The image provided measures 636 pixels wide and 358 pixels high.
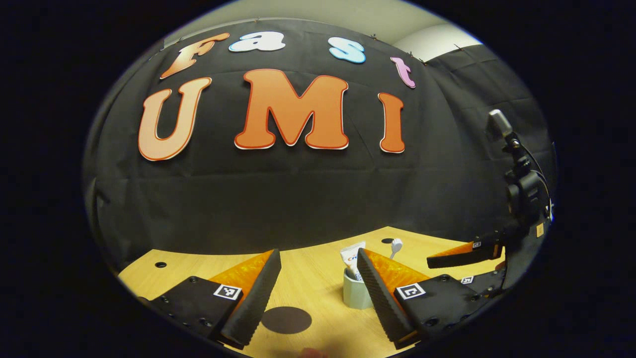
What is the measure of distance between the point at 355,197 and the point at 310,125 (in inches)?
12.69

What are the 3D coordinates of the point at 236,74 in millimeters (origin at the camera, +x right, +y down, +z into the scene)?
(-262, -397, 341)

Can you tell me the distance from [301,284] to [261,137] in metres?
0.465

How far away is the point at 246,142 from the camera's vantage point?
1.298 feet

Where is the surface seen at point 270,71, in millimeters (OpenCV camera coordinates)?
(-158, -414, 379)

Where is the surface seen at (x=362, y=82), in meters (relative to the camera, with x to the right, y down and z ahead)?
(0.186, -0.480, 0.524)

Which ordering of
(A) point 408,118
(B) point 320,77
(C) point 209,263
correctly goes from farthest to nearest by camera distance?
(A) point 408,118 → (B) point 320,77 → (C) point 209,263

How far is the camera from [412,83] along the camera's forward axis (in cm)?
62.9

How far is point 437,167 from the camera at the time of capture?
2.249 ft

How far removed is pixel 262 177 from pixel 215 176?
137 millimetres

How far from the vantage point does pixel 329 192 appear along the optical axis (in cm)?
51.7

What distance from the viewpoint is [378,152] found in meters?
0.590

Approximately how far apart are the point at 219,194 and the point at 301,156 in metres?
0.274

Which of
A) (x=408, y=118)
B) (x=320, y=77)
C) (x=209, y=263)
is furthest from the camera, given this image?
(x=408, y=118)

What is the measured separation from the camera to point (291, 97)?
1.392 ft

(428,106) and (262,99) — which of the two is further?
(428,106)

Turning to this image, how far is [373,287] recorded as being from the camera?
0.082 metres

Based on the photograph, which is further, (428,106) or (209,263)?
(428,106)

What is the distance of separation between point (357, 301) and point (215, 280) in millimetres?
282

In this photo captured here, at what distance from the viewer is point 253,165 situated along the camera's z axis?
0.413 m

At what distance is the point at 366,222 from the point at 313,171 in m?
0.327

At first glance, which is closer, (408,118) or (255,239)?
(255,239)

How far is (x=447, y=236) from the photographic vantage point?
0.644m
